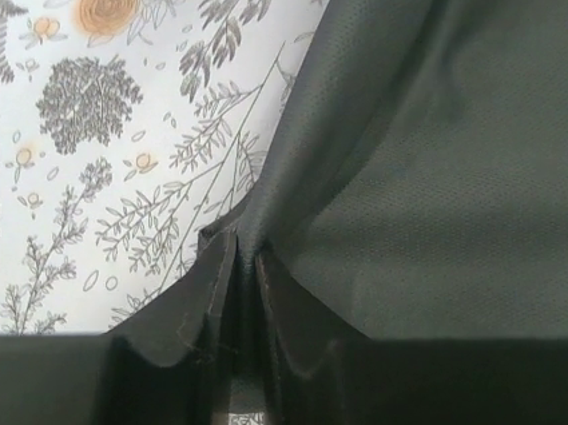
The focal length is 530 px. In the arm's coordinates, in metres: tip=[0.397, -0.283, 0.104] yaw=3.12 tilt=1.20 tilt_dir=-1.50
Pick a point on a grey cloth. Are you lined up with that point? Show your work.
Grey cloth: at (473, 178)
Spot straight below the gripper: (242, 247)
Offset right in the image ≈ 0.073 m
Offset up in the image ≈ 0.031 m
Image right, in the arm's axes = (cos(yaw), sin(yaw)) = (cos(3.12), sin(3.12)) = (-1.000, 0.022)
Image up, in the arm's axes = (-sin(yaw), cos(yaw)) = (-0.022, -1.000)
Move = offset right * image right + offset up * image up = 0.073 * (-1.000, 0.022) + 0.031 * (-0.022, -1.000) = (-0.074, -0.029) m
Goal = tip + move = (0.397, -0.283) + (-0.074, -0.029) = (0.323, -0.312) m
Length of the move = sqrt((-0.074)^2 + (-0.029)^2) = 0.079 m
Lined up (within 0.02 m)? 0.079 >= 0.02, so no
